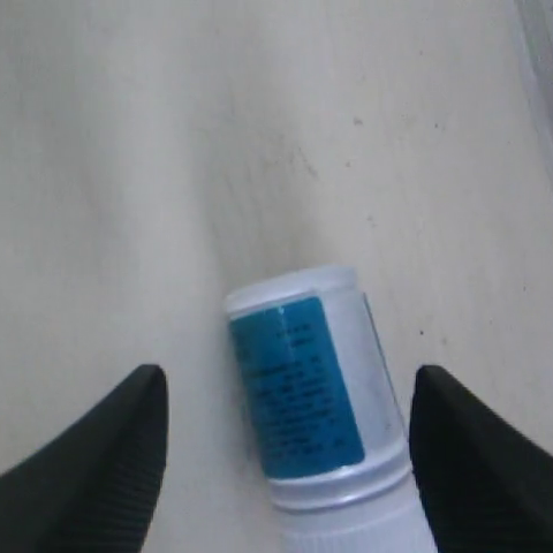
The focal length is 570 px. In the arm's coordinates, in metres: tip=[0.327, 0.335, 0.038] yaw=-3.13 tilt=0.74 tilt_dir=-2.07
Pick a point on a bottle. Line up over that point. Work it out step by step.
Bottle: pixel (312, 416)
Going straight down, the gripper lands at: (274, 402)
Offset right in the picture ≈ 0.007 m
Offset up in the picture ≈ -0.003 m
Picture right, in the arm's axes = (cos(yaw), sin(yaw)) = (cos(-3.13), sin(-3.13)) = (-1.000, -0.012)
Picture up, in the arm's axes = (-sin(yaw), cos(yaw)) = (0.012, -1.000)
Move = offset right * picture right + offset up * picture up = 0.007 * (-1.000, -0.012) + (-0.003) * (0.012, -1.000) = (-0.007, 0.003) m
Target = tip + move = (0.327, 0.335) + (-0.007, 0.003) = (0.320, 0.338) m
Length of the move = sqrt((-0.007)^2 + 0.003^2) = 0.008 m
Lined up before moving (within 0.02 m)? 0.008 < 0.02, so yes
